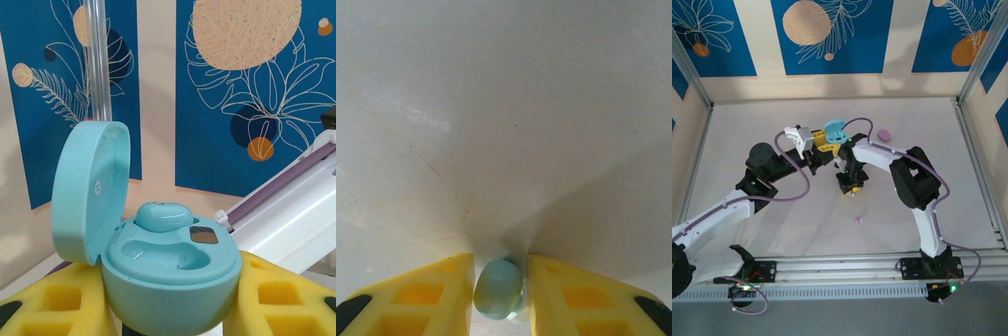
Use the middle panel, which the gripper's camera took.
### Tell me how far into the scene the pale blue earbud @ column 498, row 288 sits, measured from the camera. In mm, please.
~83 mm.

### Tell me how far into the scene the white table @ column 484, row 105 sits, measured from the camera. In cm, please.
~6 cm.

